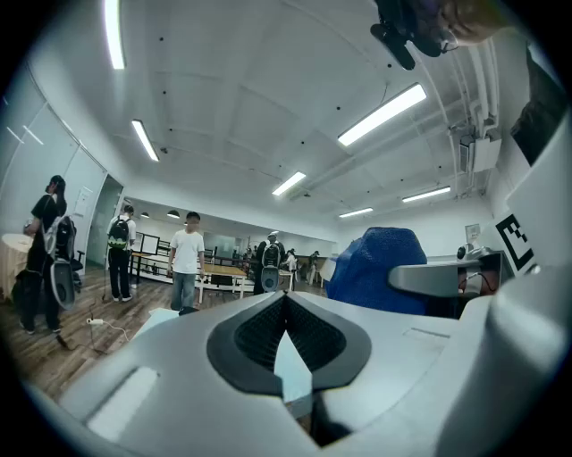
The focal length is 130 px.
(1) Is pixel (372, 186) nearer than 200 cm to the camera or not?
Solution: no
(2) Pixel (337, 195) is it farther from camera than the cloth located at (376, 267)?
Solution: yes
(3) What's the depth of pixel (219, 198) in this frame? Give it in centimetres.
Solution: 380.0 cm
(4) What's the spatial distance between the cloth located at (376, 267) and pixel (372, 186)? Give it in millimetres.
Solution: 4198 mm
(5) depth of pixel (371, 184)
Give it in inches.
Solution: 130.1 in
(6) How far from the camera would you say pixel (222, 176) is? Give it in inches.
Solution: 152.0 in
